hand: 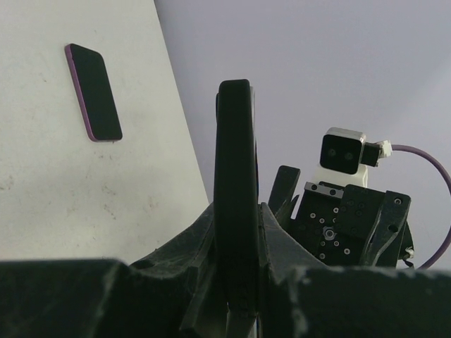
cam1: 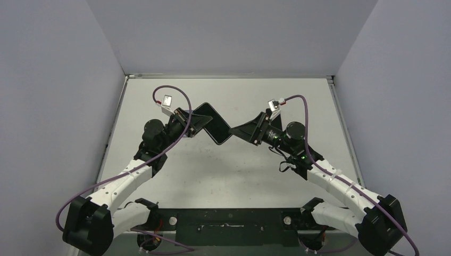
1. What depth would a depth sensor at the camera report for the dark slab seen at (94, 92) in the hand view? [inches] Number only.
19.2
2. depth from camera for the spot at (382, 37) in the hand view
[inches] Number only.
28.0
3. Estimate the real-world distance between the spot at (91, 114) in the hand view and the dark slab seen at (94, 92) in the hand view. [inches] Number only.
1.6
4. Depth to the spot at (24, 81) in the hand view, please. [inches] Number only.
15.2
